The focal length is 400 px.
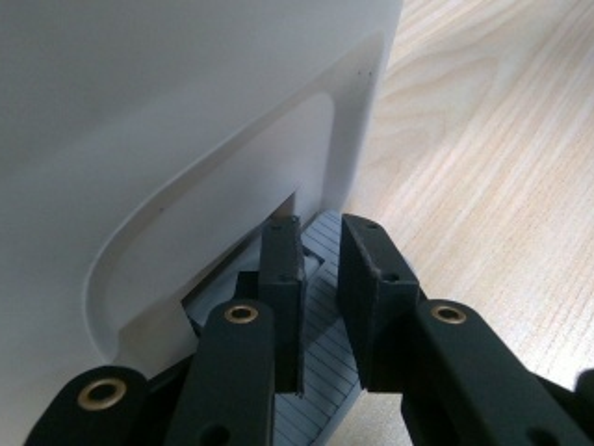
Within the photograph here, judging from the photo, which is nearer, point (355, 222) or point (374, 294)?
point (374, 294)

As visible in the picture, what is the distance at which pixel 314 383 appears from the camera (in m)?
0.088

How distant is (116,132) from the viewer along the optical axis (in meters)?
0.050

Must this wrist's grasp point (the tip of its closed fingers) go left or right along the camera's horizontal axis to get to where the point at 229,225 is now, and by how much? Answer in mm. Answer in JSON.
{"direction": "left", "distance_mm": 20}

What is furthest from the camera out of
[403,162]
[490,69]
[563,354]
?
[490,69]

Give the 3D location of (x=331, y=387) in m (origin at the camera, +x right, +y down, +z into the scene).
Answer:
(0.007, 0.036, 0.088)

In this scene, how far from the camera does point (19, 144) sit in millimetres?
41

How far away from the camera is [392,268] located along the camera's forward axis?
0.074m

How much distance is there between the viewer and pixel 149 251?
0.218 feet

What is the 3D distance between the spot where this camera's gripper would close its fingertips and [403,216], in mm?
44

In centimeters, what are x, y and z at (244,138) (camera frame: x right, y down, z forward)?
(-0.9, -1.5, 6.9)

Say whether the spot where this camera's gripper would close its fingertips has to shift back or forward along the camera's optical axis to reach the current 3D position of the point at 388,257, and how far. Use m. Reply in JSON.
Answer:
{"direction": "back", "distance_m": 0.034}

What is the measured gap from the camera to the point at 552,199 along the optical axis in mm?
149

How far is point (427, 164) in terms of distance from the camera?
159 millimetres

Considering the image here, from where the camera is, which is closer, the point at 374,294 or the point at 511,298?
the point at 374,294

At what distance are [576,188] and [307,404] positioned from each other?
0.132 m

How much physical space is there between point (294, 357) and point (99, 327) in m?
0.034

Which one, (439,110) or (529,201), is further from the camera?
(439,110)

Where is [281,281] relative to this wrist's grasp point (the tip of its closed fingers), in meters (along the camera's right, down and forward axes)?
(-0.009, 0.004, -0.040)

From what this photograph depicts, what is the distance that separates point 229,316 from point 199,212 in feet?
0.064

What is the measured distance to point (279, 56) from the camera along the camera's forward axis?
65 millimetres

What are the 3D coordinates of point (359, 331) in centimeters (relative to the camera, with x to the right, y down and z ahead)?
(1.2, 2.1, 7.9)

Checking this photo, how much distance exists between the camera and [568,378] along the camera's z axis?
11.0cm

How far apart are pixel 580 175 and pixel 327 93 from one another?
127 mm

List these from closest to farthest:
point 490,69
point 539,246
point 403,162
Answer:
point 539,246 < point 403,162 < point 490,69

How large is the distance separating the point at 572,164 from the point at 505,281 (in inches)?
2.64
